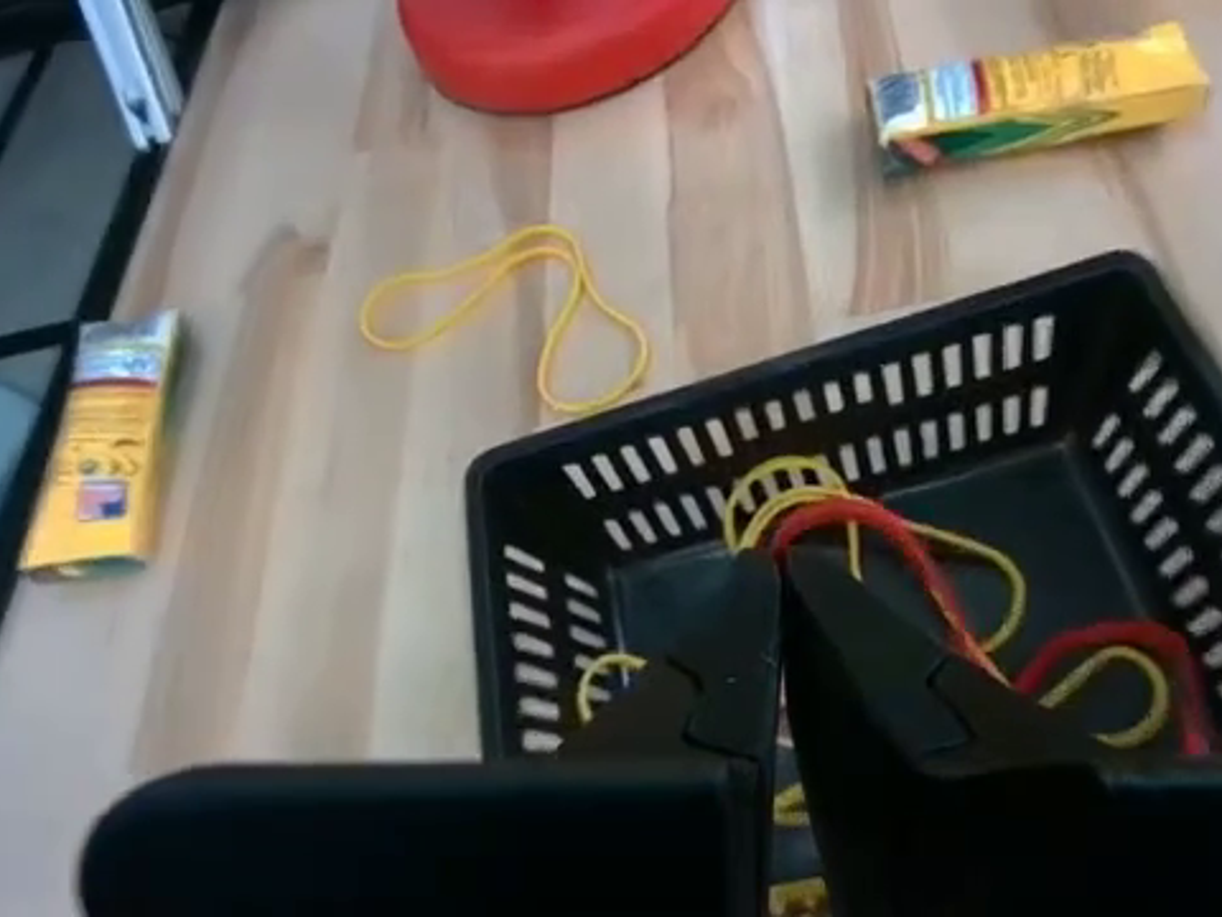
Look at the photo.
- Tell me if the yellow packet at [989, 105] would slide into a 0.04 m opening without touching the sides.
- yes
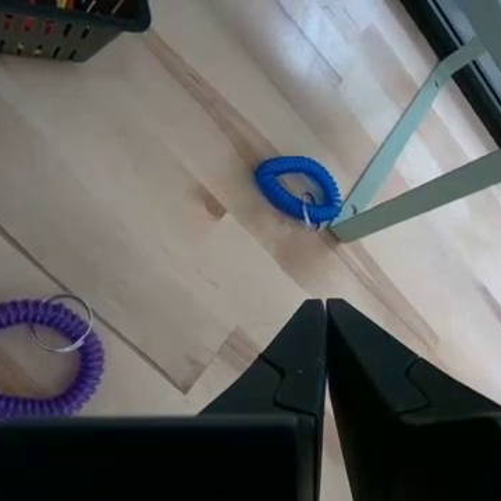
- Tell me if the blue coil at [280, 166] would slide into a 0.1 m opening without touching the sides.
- yes
